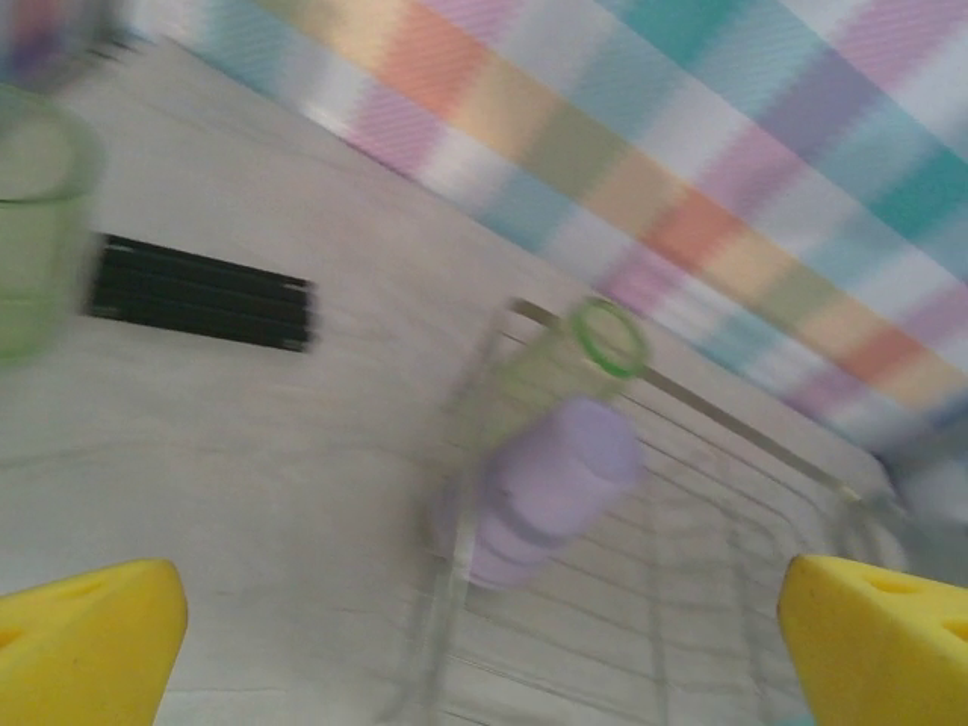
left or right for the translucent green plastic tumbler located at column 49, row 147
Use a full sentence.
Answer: The side of the gripper that the translucent green plastic tumbler located at column 49, row 147 is on is the left.
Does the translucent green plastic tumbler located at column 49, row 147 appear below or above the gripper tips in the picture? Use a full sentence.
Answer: The translucent green plastic tumbler located at column 49, row 147 appears above the gripper tips in the picture.
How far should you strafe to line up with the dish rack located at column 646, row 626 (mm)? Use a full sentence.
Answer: I need to move sideways to line up with the dish rack located at column 646, row 626, and the move is 138 mm to the right.
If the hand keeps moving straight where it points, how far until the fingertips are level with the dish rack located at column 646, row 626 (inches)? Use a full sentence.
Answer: For the fingertips to be even with the dish rack located at column 646, row 626, the arm must advance 10.5 in.
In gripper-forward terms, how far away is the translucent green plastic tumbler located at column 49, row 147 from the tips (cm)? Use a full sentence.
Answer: The gripper's remaining advance to be level with the translucent green plastic tumbler located at column 49, row 147 is 22.1 cm.
